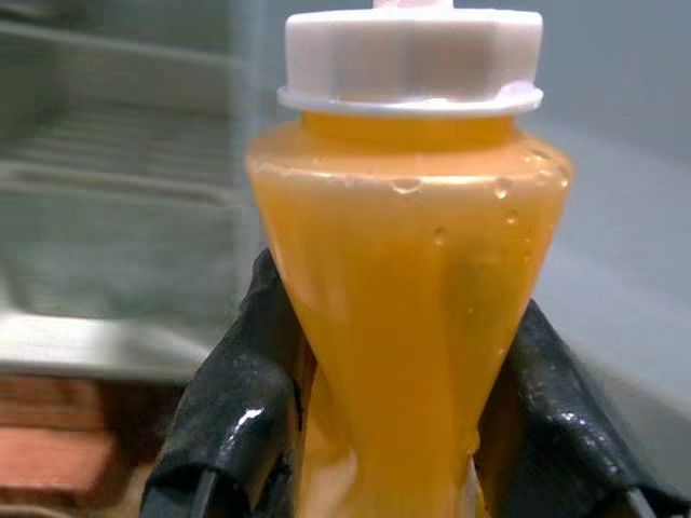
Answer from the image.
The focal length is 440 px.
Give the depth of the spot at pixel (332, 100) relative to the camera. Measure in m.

0.060 meters

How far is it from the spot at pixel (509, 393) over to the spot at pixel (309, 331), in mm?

29 millimeters

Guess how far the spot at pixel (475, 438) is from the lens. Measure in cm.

6.8 centimeters

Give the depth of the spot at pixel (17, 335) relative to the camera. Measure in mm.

628 millimeters

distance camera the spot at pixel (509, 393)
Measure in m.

0.060 meters

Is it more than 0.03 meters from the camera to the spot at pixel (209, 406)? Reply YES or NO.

YES

